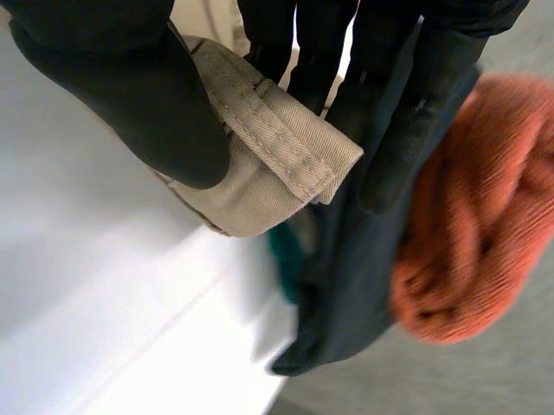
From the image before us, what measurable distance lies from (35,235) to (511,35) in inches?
24.72

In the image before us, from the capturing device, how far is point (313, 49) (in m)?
0.121

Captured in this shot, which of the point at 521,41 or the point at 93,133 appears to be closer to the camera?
the point at 93,133

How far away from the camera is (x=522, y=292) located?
64.5cm

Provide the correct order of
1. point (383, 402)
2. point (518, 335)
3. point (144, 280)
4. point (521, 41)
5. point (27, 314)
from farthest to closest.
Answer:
point (383, 402)
point (518, 335)
point (521, 41)
point (144, 280)
point (27, 314)

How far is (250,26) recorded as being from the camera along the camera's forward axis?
0.118 meters

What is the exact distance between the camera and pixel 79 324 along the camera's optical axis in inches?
6.74

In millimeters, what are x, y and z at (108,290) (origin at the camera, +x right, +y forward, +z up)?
(-90, 185, -47)

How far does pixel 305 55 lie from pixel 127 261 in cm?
14.8

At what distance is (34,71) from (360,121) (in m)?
0.153

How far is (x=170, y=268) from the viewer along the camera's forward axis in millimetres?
219

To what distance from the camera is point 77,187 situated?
0.575ft

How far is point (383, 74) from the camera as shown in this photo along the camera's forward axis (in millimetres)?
120

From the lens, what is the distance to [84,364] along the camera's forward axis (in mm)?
173

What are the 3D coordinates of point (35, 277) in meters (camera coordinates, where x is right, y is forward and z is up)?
(-0.111, 0.157, -0.034)

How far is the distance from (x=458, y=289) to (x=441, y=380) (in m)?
0.762

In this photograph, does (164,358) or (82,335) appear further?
(164,358)

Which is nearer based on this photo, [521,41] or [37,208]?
[37,208]

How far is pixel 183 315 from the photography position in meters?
0.225

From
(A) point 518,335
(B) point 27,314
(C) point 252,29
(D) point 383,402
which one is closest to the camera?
(C) point 252,29

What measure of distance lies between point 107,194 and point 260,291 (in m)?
0.153

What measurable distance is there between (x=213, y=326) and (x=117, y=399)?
2.98 inches

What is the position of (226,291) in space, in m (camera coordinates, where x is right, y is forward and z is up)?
(-0.036, 0.257, -0.066)
